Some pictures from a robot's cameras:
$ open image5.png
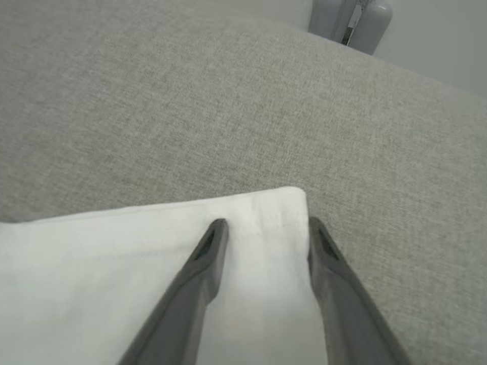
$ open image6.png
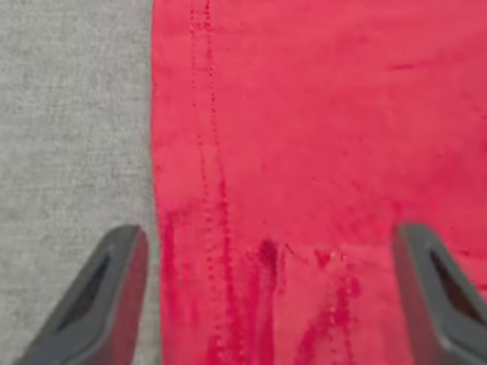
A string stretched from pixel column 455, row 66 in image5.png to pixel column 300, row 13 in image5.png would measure 0.249 m.
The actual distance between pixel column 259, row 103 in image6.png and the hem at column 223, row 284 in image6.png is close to 0.059 m.
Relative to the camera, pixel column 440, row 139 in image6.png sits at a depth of 0.164 m.
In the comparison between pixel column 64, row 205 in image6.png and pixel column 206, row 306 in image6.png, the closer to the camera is pixel column 206, row 306 in image6.png.
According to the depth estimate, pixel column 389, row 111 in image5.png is 0.133 m from the camera.
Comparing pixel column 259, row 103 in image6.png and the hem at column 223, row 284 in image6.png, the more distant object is pixel column 259, row 103 in image6.png.
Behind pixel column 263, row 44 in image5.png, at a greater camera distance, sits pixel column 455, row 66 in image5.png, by 0.207 m.
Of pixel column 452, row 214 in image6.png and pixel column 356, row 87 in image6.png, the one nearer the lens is pixel column 452, row 214 in image6.png.
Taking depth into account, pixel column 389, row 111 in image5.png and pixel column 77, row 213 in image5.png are 0.158 m apart.
